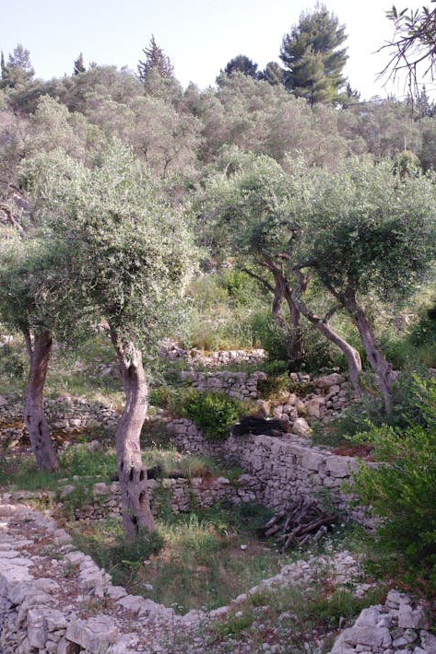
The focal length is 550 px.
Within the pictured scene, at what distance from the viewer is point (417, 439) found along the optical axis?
16.9ft

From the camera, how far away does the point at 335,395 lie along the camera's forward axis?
50.6 feet

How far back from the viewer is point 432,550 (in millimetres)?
4847

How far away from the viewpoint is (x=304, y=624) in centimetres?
556

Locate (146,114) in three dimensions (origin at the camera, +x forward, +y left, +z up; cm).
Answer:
(3409, 448, 1324)

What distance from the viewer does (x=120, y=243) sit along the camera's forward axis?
357 inches

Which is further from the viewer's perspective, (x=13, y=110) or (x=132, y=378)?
(x=13, y=110)

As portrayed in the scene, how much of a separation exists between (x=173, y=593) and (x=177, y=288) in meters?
5.10

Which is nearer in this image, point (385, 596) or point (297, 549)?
point (385, 596)

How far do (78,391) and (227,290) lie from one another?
27.0 feet

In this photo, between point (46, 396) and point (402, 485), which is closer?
point (402, 485)

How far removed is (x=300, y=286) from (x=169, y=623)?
1047cm

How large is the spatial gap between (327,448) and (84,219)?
23.2 feet

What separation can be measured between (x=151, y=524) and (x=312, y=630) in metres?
4.98

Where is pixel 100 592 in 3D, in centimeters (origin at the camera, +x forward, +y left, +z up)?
(734, 156, -354)

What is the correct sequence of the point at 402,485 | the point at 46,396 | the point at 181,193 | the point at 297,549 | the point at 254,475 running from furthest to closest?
the point at 181,193
the point at 46,396
the point at 254,475
the point at 297,549
the point at 402,485

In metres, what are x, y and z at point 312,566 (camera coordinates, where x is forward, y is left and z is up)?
(7.19, -1.23, -3.12)

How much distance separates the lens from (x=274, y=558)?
30.2ft

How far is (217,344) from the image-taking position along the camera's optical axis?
18.4 metres

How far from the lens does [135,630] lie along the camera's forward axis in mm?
6540

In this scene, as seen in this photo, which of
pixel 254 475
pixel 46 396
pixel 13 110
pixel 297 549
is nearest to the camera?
pixel 297 549

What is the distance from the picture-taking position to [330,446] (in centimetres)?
1232

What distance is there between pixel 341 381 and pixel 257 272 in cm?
583
